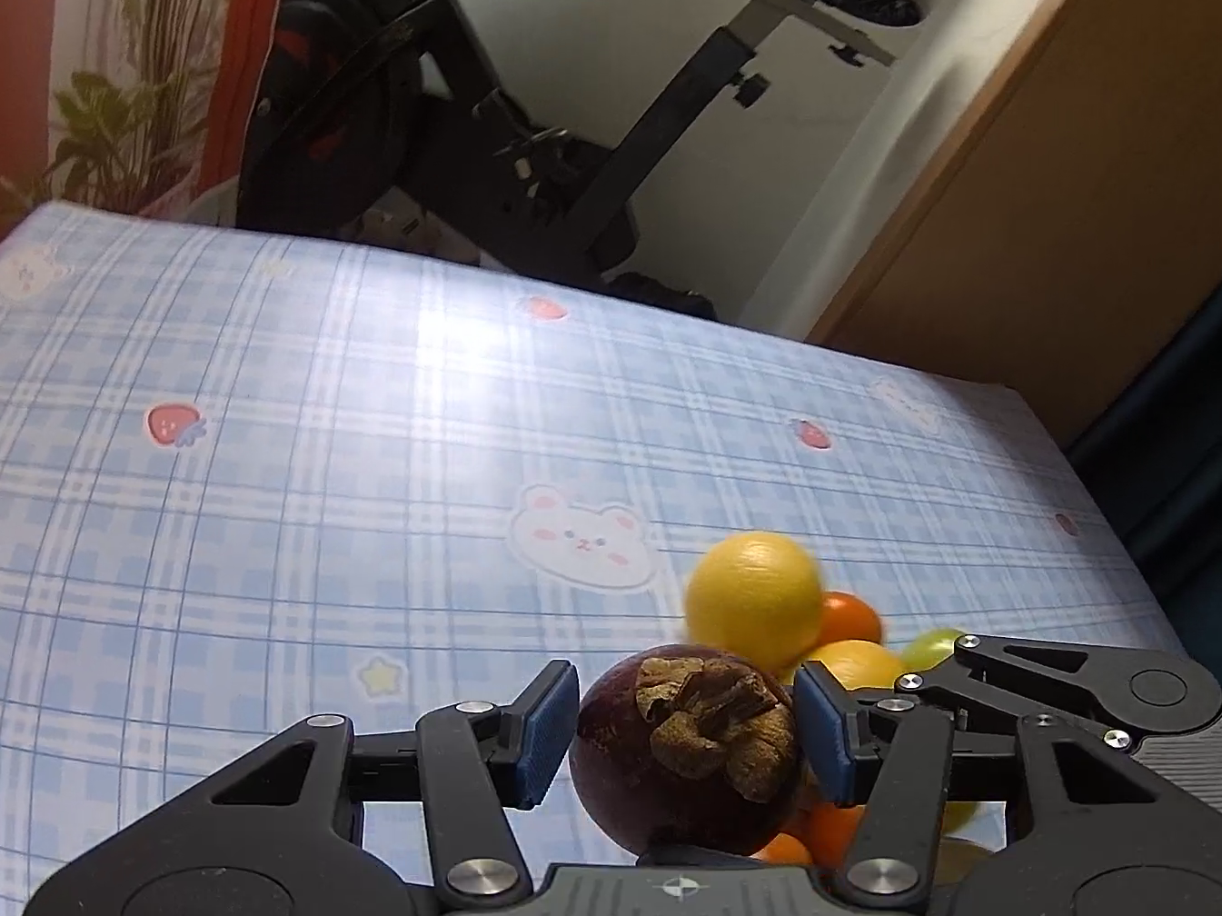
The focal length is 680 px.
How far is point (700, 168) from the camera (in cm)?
105.7
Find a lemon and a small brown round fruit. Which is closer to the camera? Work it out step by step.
Lemon: pixel (753, 595), depth ~ 23.7 cm
Small brown round fruit: pixel (683, 751), depth ~ 11.1 cm
Comparison: 11.1 < 23.7
Closer: small brown round fruit
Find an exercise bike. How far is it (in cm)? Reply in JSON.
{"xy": [344, 119], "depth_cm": 76.8}
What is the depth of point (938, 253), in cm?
55.4
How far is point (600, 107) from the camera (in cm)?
95.5
